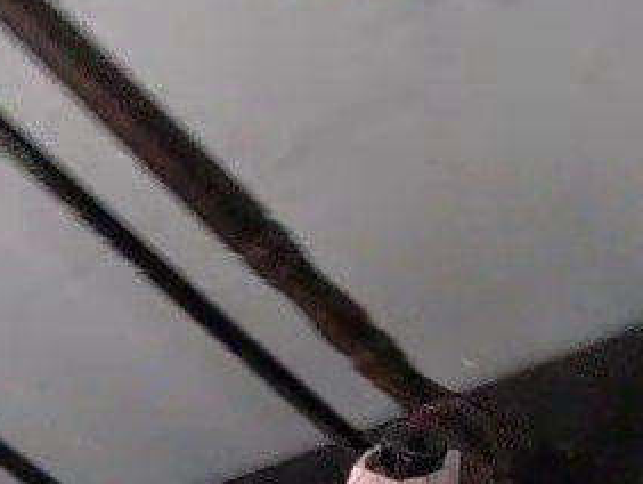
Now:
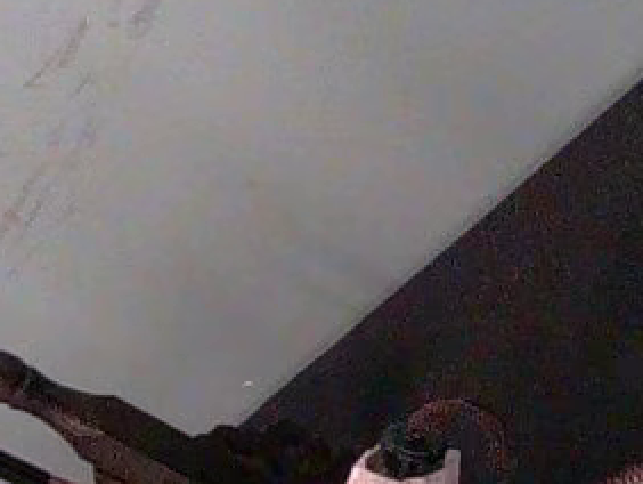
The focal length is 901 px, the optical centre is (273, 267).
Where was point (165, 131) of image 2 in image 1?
[489, 105]
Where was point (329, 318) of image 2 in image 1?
[578, 324]
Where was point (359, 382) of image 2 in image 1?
[603, 399]
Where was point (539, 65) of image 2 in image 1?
out of view
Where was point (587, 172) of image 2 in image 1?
out of view
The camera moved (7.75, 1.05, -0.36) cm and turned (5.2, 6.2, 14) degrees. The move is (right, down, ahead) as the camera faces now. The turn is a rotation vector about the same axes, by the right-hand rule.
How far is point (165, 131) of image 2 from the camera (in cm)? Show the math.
Same point in image 1: (489, 105)
Lens distortion: small
Corrected for the turn = (489, 105) rotated by (-5.2, -6.2, -14) degrees = (353, 156)
Disparity in x = 353 − 165 = 188 px
Pixels from centre = 353 − 273 = 80 px
Depth = (focal length × move right − pixels from centre × move ahead) / disparity = (901 × 7.75 − 80 × (-0.36)) / 188 = (6982.75 − (-28.8)) / 188 = 7011.55 / 188 = 37.3 cm
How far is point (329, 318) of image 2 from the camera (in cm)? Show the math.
Same point in image 1: (578, 324)
Lens distortion: small
Corrected for the turn = (578, 324) rotated by (-5.2, -6.2, -14) degrees = (489, 341)
Disparity in x = 489 − 329 = 160 px
Pixels from centre = 489 − 273 = 216 px
Depth = (focal length × move right − pixels from centre × move ahead) / disparity = (901 × 7.75 − 216 × (-0.36)) / 160 = (6982.75 − (-77.76)) / 160 = 7060.51 / 160 = 44.1 cm
